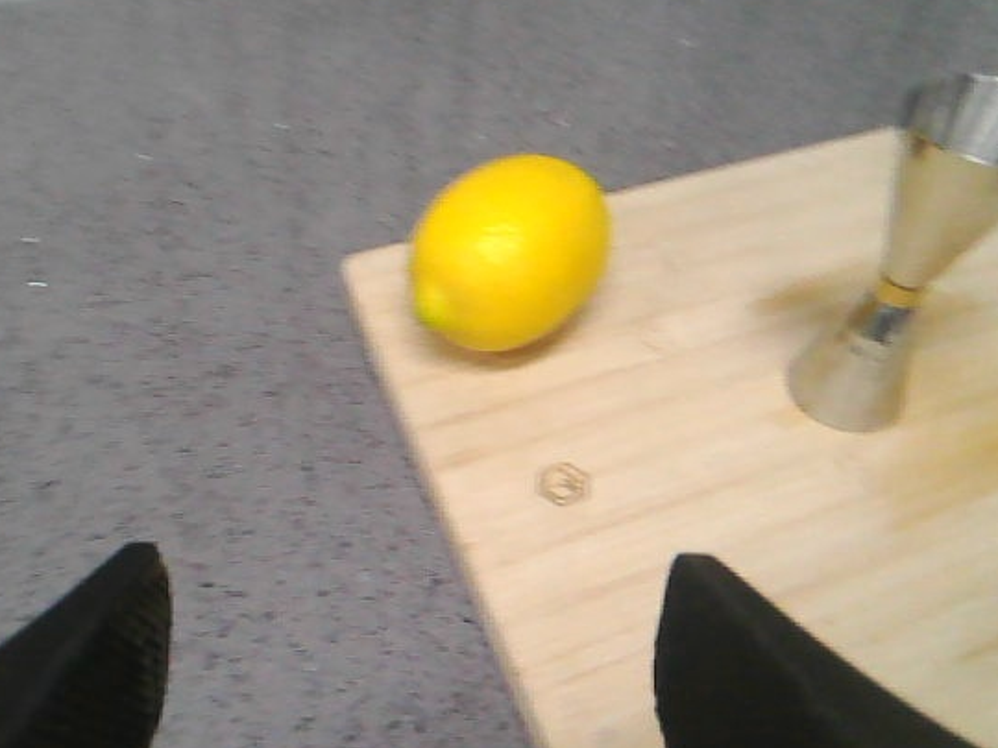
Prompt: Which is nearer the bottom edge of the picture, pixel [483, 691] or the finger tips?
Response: pixel [483, 691]

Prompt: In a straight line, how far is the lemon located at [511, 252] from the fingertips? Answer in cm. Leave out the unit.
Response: 19.8

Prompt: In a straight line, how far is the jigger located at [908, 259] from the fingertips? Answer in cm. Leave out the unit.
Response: 22.4

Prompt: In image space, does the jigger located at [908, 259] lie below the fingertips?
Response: no

